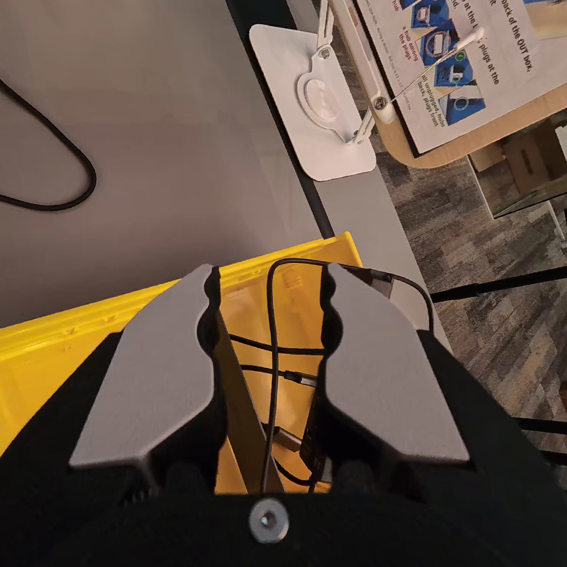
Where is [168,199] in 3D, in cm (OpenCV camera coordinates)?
(-11.5, -8.3, 33.3)

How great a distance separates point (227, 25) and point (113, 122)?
22.5 centimetres

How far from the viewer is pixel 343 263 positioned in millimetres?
329

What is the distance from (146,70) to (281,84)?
0.592 ft

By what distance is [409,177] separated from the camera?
1.96 m

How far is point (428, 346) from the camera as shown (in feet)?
0.29

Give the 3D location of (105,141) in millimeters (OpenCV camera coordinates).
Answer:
(-166, -133, 310)

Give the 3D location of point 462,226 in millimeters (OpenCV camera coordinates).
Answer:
(1146, -368, 2191)

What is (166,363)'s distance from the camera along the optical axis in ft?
0.27

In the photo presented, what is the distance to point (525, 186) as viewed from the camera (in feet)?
9.38

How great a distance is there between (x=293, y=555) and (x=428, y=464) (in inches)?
1.20

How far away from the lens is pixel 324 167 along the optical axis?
1.538ft

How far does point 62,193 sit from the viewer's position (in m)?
0.28

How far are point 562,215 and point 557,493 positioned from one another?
437.2 cm

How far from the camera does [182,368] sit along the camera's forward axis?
0.08 m

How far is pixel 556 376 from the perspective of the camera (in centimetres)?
248.2
